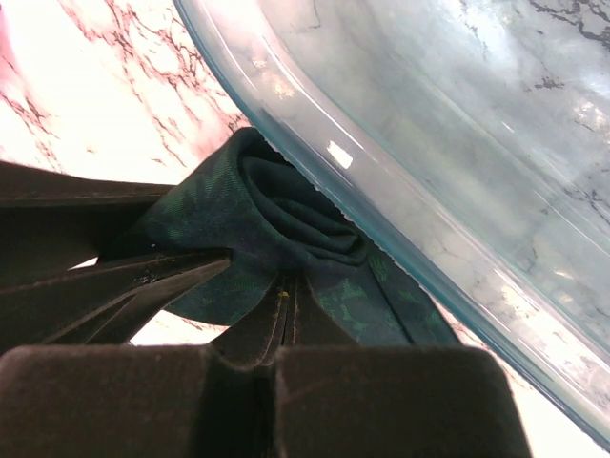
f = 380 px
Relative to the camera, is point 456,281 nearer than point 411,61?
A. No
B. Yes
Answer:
A. No
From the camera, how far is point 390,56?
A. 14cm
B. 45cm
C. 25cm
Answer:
A. 14cm
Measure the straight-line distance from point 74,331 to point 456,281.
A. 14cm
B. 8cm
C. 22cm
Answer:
A. 14cm
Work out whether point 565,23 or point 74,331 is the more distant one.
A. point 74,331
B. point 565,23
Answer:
B. point 565,23
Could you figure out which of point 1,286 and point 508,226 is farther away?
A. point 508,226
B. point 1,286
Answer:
A. point 508,226
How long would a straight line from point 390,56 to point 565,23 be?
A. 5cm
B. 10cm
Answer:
A. 5cm
